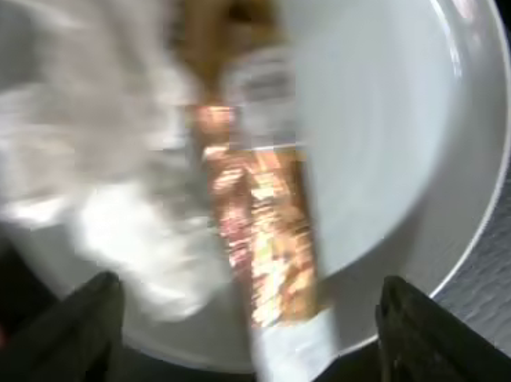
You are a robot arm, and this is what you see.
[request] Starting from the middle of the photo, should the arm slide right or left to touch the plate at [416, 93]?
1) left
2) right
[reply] 2
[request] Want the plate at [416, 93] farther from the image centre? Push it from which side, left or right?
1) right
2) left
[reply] 2
